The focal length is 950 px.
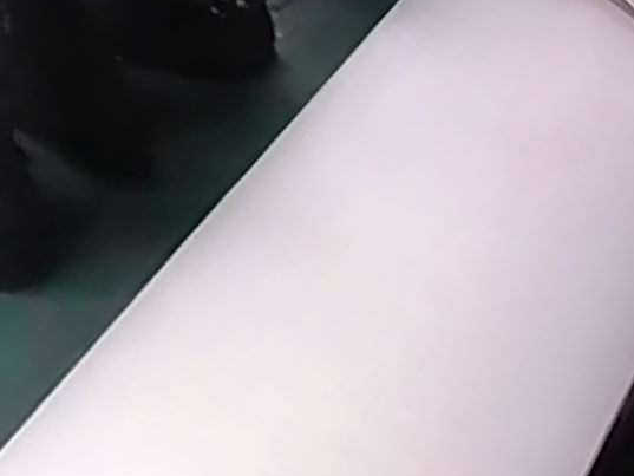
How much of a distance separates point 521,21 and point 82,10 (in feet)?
0.908

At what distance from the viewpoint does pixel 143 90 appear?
0.626m

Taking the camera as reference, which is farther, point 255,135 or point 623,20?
point 255,135

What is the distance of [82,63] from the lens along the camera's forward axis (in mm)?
598

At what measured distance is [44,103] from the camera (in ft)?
1.957

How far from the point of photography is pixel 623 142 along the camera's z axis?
60.1cm

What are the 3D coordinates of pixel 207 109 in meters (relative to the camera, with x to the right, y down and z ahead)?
(-0.073, -0.088, 0.656)

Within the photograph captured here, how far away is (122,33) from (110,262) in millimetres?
142

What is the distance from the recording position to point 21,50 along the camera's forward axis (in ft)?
1.896

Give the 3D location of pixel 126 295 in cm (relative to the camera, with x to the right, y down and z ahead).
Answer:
(-10.8, 3.3, 57.6)

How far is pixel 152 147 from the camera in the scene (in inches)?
24.93

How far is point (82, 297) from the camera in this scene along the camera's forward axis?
0.578 metres

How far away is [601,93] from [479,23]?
0.317 feet

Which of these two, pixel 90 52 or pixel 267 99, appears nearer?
pixel 90 52

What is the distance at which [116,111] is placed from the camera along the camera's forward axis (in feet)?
2.023

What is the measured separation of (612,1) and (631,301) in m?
0.203

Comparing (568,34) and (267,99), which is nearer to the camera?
(568,34)

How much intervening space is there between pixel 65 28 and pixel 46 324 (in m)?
0.174

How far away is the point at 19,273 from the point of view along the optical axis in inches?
22.77

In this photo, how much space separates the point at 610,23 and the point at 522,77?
0.068m

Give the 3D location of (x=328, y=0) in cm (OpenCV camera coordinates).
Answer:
(0.9, -18.0, 71.6)
